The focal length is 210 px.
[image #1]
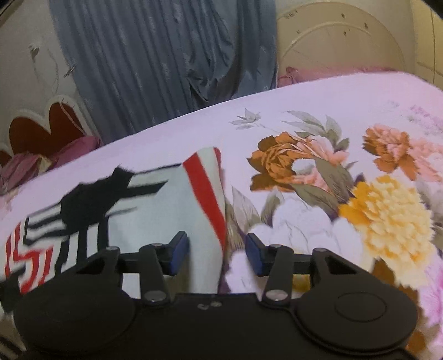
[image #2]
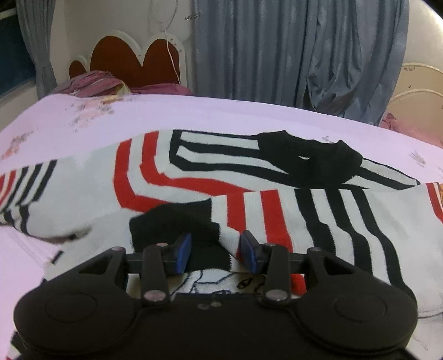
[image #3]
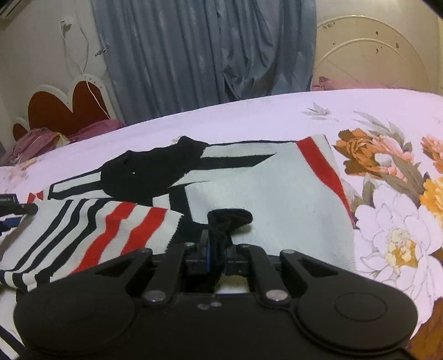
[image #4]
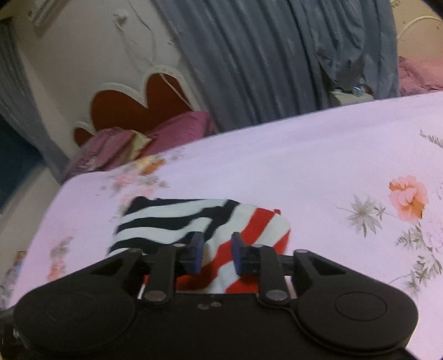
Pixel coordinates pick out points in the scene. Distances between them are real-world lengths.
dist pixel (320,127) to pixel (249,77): 105.0 cm
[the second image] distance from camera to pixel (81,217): 17.4 cm
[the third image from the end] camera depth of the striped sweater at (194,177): 22.2 cm
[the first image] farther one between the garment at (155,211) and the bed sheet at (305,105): the bed sheet
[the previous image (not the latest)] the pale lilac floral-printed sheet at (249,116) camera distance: 32.5 cm
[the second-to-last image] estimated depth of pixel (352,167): 19.7 cm
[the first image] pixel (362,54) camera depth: 109.4 cm
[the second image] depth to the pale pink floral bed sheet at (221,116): 35.4 cm
